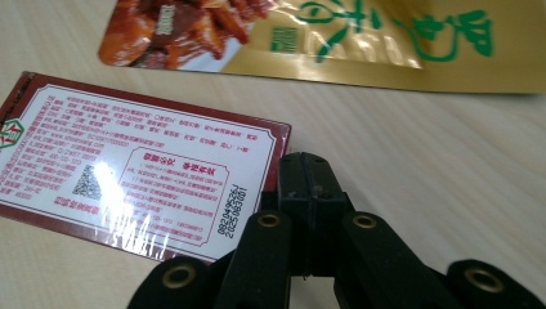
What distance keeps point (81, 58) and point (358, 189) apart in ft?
0.529

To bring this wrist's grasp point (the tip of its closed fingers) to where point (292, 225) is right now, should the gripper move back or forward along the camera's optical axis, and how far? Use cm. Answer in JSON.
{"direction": "back", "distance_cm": 3.9}

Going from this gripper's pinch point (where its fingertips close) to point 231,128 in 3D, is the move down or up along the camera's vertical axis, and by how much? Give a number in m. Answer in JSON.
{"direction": "up", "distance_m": 0.019}

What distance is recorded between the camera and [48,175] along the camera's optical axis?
0.129 metres

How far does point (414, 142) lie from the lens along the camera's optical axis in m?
0.126

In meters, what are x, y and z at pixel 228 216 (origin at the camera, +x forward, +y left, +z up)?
(0.118, 0.019, -0.026)

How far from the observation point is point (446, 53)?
139mm

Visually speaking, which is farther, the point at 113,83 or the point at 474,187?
the point at 113,83

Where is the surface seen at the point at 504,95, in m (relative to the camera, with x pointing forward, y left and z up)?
(0.132, -0.110, 0.028)

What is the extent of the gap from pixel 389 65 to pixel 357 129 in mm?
39

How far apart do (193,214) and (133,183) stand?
0.032m

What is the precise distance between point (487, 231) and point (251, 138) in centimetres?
10.5

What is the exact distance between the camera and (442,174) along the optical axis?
0.120m

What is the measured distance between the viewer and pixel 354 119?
0.132m

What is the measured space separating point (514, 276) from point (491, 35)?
0.112 metres

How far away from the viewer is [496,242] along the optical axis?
0.110 meters

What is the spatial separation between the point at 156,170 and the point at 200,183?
0.072 ft

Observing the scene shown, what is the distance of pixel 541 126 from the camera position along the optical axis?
126mm

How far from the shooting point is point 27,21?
16.6cm

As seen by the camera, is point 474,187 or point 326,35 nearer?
point 474,187

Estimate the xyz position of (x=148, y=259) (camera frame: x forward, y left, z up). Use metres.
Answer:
(0.114, 0.051, -0.043)

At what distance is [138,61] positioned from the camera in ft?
0.487

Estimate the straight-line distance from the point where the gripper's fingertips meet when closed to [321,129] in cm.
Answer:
2.9

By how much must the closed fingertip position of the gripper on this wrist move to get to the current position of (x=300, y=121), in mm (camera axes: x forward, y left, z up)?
(20, -4, 22)
